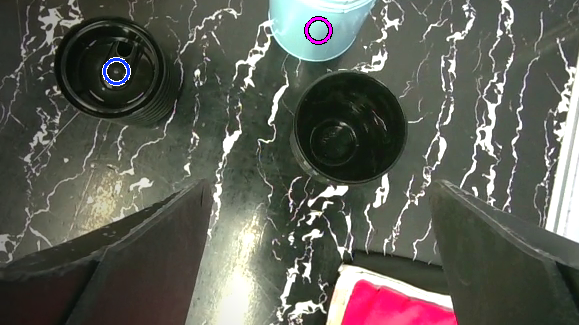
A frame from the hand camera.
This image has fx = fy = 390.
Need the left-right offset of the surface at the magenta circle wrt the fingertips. Left by 0.1 inches.
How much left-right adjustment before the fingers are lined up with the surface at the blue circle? Left by 7.3 inches.
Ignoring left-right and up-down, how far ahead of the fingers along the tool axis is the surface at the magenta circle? Approx. 8.9 inches.
